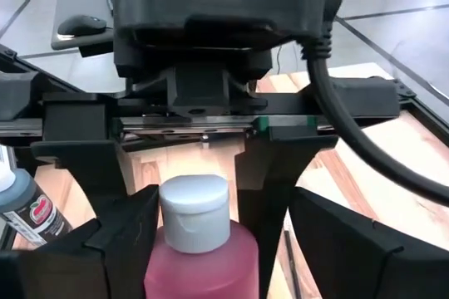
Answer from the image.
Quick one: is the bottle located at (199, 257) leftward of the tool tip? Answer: Yes.
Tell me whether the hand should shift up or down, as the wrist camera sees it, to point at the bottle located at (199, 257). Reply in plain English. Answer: To face the bottle located at (199, 257) head-on, the arm should shift in its camera frame down.
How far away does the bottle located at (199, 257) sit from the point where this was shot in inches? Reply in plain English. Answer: The image puts the bottle located at (199, 257) at a depth of 4 inches.
